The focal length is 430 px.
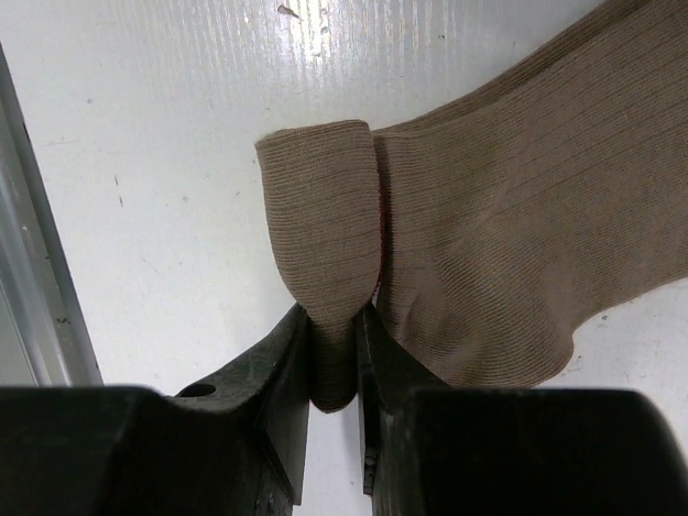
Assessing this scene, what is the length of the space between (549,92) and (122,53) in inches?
5.52

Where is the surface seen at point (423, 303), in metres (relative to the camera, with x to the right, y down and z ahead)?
(0.027, 0.015, 0.145)

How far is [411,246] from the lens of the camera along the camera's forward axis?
0.138 metres

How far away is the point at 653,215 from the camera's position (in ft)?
0.421

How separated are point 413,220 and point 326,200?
0.102ft

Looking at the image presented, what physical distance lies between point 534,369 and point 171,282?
0.138 metres

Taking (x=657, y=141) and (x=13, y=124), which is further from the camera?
(x=13, y=124)

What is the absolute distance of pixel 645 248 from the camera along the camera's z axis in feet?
0.431

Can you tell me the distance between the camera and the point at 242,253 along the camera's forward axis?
16.3 cm

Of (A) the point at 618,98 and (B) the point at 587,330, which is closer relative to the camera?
(A) the point at 618,98

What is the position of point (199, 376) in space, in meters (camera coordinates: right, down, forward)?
(-0.062, 0.051, 0.185)

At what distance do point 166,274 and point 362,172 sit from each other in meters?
0.096

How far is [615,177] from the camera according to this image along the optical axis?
0.416ft

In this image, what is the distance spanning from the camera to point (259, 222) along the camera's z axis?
0.517 ft

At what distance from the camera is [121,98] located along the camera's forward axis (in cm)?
15.4

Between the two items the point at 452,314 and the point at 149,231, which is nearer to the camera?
the point at 452,314

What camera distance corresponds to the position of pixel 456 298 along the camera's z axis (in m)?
0.141

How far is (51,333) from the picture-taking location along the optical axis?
19.4 centimetres

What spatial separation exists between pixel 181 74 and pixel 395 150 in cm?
7.8

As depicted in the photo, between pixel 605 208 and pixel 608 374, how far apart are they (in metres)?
0.060

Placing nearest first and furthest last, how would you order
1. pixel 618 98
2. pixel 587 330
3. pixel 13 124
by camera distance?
1. pixel 618 98
2. pixel 587 330
3. pixel 13 124

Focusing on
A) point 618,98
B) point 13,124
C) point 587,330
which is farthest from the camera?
point 13,124

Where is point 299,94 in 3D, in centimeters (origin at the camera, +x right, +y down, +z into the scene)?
(-1.4, -5.3, 14.1)
